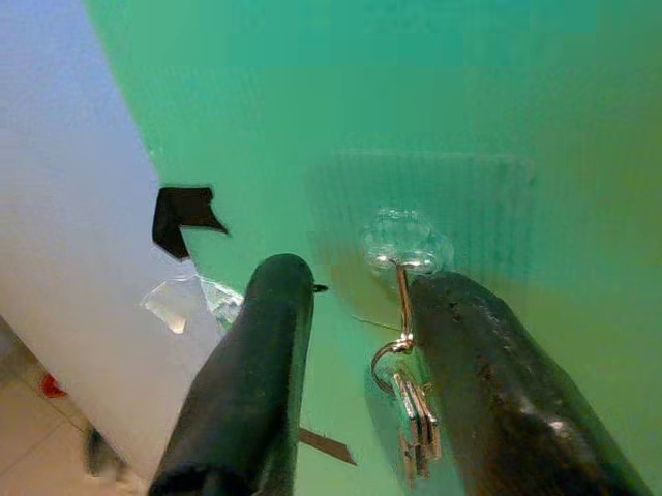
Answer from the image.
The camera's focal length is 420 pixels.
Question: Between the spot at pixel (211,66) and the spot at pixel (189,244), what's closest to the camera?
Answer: the spot at pixel (211,66)

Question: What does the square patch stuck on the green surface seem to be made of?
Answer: It seems to be made of clear plastic.

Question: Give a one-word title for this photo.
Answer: Hanging

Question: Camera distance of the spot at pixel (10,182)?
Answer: 273 millimeters

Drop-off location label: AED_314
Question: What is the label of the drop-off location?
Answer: The drop-off location is labelled AED_314.

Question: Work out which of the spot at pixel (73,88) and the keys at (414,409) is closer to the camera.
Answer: the keys at (414,409)

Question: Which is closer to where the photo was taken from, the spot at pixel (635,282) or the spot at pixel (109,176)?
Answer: the spot at pixel (635,282)

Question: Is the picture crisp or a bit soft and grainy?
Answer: A bit soft and grainy

